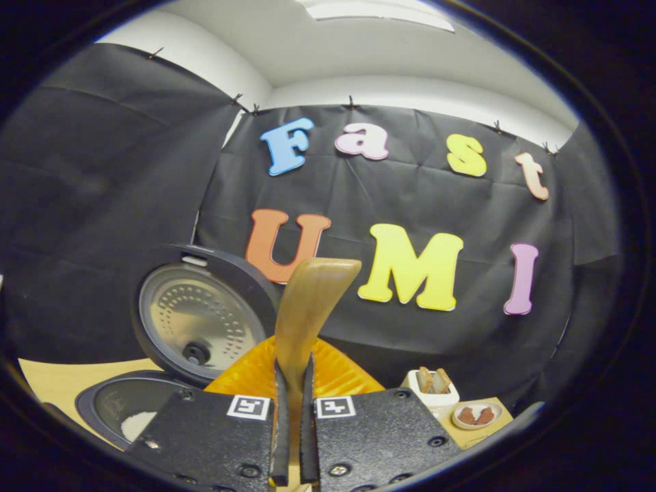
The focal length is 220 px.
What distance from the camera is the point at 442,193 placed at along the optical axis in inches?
31.77

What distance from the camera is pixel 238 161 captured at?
36.49 inches

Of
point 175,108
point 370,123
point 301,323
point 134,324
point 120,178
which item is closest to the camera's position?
point 301,323

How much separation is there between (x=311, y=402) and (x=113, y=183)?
36.35 inches

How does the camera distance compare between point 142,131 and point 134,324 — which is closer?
point 134,324

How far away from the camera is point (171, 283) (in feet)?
0.653

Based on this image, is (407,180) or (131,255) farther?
(407,180)

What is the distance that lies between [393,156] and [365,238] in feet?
1.503

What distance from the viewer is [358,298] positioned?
764 millimetres

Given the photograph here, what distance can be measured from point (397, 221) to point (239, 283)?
0.738 metres

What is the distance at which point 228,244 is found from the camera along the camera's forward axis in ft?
2.729

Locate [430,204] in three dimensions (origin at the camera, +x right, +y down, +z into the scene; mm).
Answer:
(422, -187, 809)

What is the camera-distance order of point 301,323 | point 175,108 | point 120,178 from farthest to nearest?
point 175,108, point 120,178, point 301,323

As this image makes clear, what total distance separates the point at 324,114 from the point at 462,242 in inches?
38.72

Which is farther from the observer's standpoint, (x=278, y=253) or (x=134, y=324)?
(x=278, y=253)

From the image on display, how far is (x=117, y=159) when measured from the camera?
0.457 m

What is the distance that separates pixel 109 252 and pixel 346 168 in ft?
3.428

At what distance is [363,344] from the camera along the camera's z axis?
0.703 m

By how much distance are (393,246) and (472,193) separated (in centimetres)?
47.0

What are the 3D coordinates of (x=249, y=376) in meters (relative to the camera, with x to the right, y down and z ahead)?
(-0.035, 0.072, 0.083)

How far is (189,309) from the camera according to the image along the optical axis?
21.3 cm

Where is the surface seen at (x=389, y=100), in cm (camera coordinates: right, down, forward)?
(55.5, -130.2, 133.3)

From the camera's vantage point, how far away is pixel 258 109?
3.442ft
